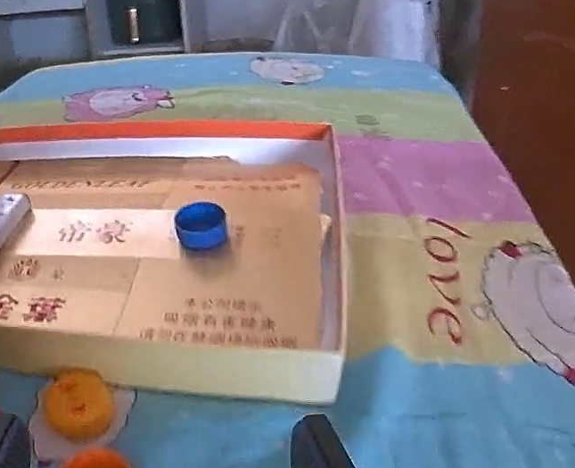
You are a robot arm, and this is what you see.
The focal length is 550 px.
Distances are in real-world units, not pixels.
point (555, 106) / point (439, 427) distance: 28.1 inches
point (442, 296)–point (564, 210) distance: 23.0 inches
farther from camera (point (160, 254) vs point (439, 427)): Point (160, 254)
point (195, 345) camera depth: 8.5 inches
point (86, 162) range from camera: 16.3 inches
